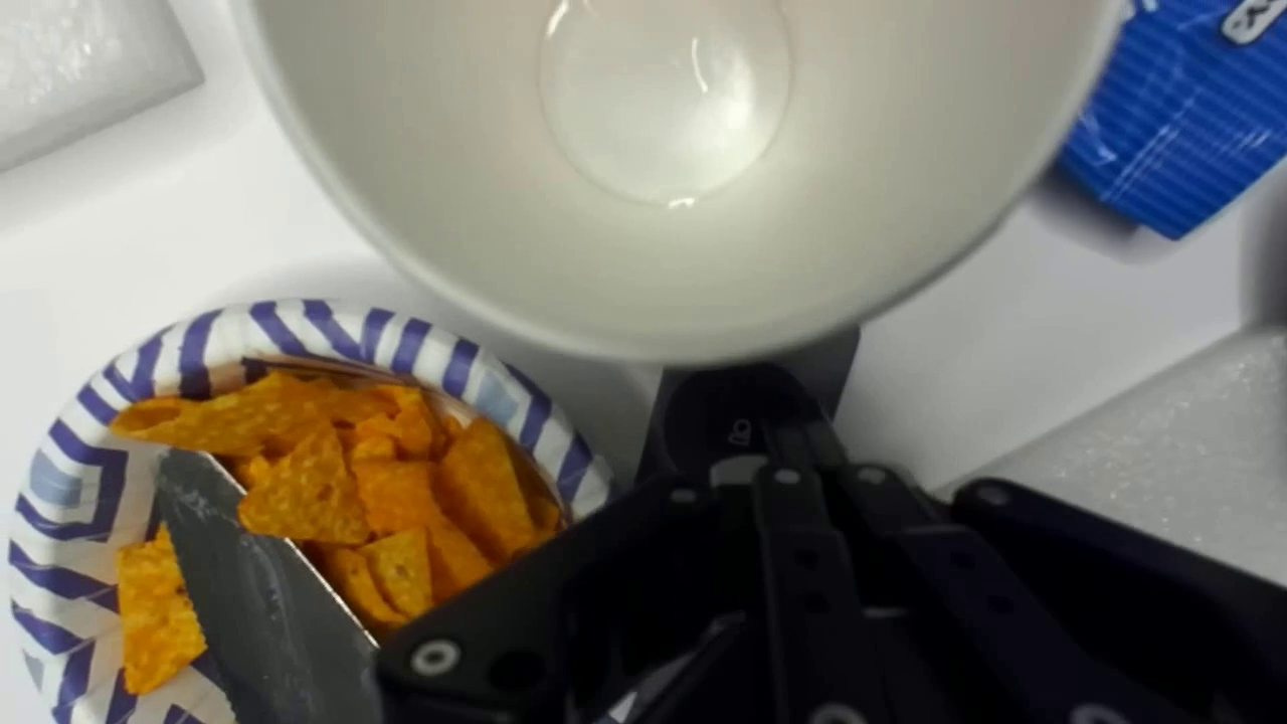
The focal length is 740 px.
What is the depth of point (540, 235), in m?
0.11
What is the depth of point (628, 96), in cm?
17.6
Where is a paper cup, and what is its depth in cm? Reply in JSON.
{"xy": [665, 282], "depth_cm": 10.8}
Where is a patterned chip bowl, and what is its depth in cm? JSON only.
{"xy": [80, 502], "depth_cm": 17.3}
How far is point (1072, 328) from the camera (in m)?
0.19
